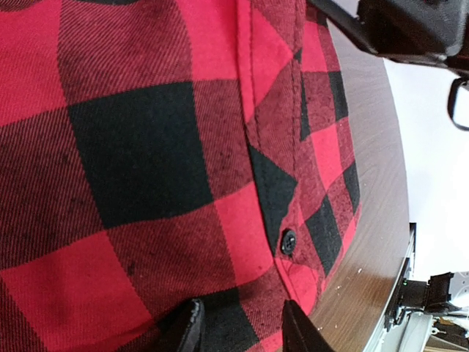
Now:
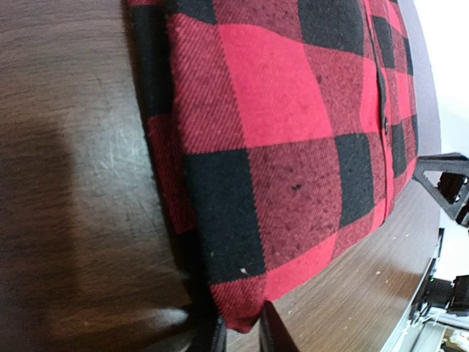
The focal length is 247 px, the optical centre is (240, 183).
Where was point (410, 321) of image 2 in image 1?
[386, 329]
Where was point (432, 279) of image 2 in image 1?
[406, 282]
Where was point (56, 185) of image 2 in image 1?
out of view
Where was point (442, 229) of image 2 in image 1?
[413, 224]
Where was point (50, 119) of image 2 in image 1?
out of view
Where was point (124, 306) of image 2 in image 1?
out of view
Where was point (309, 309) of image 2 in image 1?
out of view
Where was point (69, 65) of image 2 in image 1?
out of view
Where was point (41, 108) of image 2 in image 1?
out of view
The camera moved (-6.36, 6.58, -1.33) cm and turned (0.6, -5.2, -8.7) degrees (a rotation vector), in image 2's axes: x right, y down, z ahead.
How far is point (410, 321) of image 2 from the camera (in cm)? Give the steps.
Match in image 1: (386, 329)
Lens distortion: too large to triangulate
Depth by eye ≈ 37.0 cm
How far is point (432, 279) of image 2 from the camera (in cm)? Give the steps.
Match in image 1: (406, 282)
Lens distortion: too large to triangulate
Depth by eye ≈ 41.2 cm
